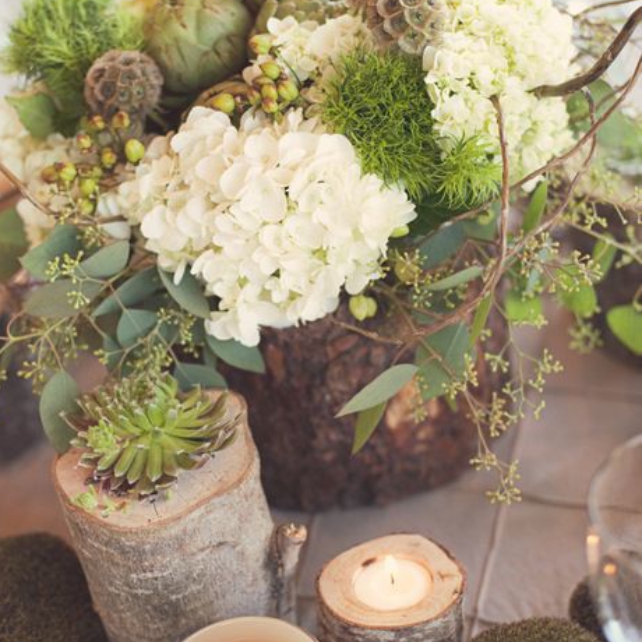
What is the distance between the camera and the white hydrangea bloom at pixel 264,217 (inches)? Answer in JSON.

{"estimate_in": 39.2}

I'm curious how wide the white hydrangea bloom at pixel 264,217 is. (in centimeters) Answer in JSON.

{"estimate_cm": 14.1}

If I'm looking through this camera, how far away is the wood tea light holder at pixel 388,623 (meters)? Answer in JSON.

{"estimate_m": 1.006}

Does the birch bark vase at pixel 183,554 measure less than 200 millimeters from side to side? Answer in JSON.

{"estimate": true}

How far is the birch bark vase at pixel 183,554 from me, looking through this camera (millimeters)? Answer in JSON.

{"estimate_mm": 1016}

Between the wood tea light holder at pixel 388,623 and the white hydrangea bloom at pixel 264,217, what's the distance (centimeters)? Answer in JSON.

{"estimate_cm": 22.1}

